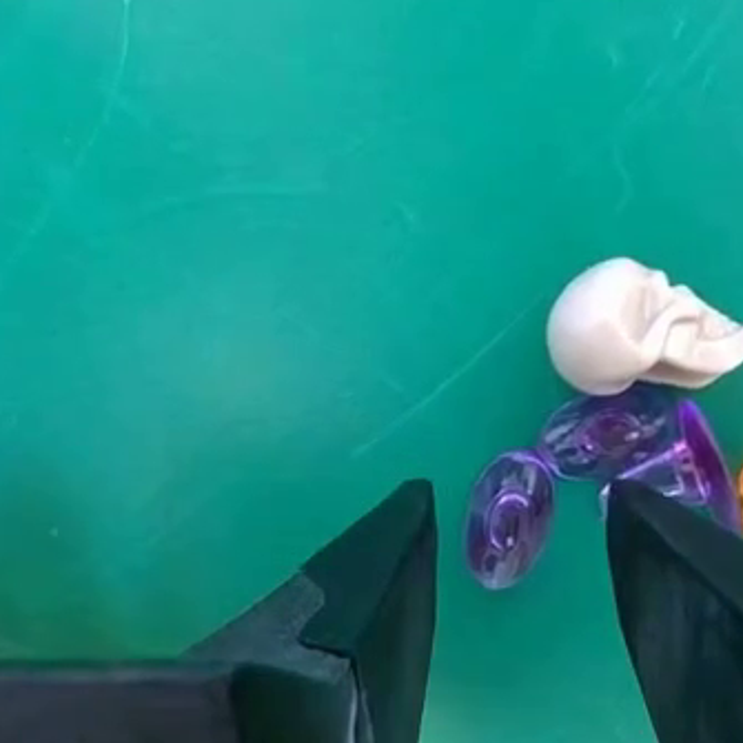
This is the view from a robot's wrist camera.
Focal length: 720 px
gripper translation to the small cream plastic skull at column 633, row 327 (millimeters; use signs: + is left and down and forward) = (-18, -26, 12)
